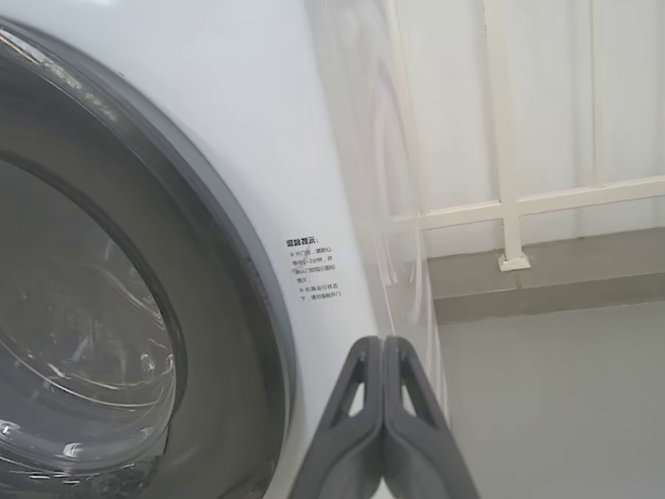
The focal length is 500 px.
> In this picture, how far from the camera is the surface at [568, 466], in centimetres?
Approximately 68.2 centimetres.
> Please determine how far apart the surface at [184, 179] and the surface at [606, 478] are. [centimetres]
The distance is about 68.2 centimetres.
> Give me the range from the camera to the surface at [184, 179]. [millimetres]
292 millimetres, roughly.
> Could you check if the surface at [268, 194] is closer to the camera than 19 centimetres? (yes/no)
No
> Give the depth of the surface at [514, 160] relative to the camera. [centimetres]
The camera is 101.0 centimetres from the surface at [514, 160].
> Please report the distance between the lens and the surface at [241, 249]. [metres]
That's 0.304 metres.
